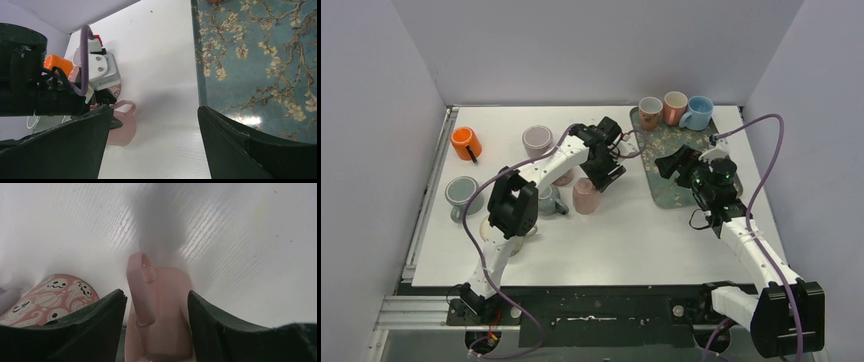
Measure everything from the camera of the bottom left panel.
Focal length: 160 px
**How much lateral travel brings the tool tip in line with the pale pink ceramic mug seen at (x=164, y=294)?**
Right by 0.008 m

